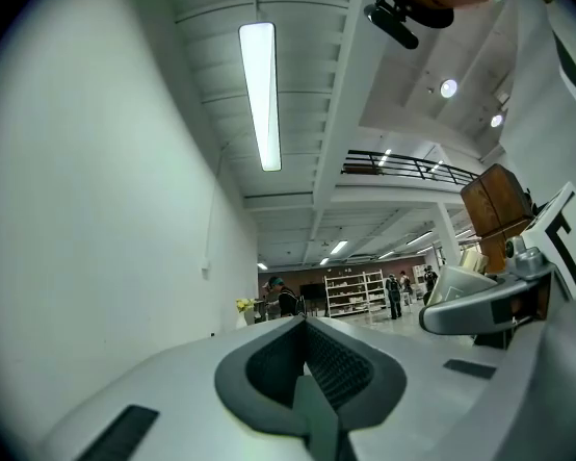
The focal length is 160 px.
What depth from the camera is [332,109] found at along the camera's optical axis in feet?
3.794

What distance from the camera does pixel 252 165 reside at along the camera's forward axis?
73.05 inches

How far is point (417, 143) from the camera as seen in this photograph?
3538 mm

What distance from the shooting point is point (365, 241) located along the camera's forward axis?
4.208 m

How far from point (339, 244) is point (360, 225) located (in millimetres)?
731

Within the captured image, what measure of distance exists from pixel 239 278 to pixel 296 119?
6.244 ft

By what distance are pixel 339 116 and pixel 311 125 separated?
343 mm

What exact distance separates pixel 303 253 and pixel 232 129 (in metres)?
3.992

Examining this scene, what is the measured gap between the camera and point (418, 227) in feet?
12.696

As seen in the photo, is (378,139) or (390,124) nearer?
(390,124)

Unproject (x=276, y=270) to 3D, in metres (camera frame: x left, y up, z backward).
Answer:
(0.424, -1.358, -5.310)

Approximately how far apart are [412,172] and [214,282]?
4.097 metres

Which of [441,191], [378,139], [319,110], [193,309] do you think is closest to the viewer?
[193,309]

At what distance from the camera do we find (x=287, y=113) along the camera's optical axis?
127.1 cm

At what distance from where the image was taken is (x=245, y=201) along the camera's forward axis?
7.997ft

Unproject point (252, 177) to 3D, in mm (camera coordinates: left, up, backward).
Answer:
(480, 705, -2043)

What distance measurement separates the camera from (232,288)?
1.646 meters

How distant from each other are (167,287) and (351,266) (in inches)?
211.13

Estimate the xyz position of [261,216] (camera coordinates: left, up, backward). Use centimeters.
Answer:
(52.2, 26.7, -309.0)

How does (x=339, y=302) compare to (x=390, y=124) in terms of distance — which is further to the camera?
(x=339, y=302)

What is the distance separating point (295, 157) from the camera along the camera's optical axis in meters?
1.774

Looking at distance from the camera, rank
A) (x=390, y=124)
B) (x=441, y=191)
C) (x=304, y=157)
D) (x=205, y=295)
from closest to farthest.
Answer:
(x=205, y=295) < (x=304, y=157) < (x=441, y=191) < (x=390, y=124)

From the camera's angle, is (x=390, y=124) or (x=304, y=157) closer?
(x=304, y=157)
